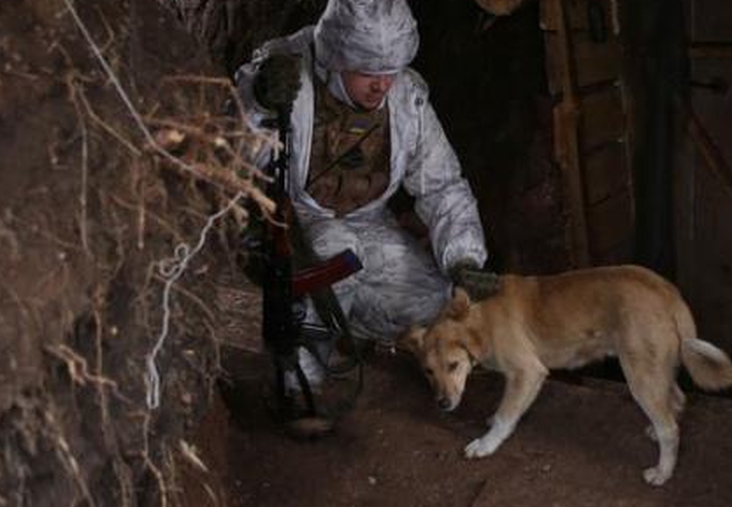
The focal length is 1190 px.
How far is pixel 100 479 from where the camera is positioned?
8.41ft

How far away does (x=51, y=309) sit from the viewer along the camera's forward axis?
236 cm

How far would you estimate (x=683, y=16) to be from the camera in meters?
6.88

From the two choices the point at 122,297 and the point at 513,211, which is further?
the point at 513,211

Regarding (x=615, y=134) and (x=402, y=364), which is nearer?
(x=402, y=364)

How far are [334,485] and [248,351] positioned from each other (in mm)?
1290

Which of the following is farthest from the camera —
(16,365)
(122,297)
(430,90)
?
(430,90)

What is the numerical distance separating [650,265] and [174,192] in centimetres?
511

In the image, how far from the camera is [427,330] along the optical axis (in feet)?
15.9

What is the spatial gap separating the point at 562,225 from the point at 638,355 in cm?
252

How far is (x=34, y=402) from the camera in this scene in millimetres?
2274

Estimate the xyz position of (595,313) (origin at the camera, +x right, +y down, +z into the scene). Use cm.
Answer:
(91, 24, 470)

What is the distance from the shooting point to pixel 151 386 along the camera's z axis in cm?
267

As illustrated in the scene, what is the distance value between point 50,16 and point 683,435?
3.34m

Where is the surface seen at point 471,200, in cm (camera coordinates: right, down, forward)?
(48, -24, 537)

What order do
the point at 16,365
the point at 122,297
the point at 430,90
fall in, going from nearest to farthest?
the point at 16,365
the point at 122,297
the point at 430,90

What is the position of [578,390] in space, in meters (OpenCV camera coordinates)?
(0.98, 0.63, 5.49)

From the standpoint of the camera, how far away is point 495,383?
18.1 feet

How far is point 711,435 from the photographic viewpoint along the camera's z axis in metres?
5.01

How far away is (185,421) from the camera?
292 centimetres

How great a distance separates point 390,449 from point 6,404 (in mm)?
2941

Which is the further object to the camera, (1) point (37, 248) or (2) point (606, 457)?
(2) point (606, 457)

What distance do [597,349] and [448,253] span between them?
2.54 feet
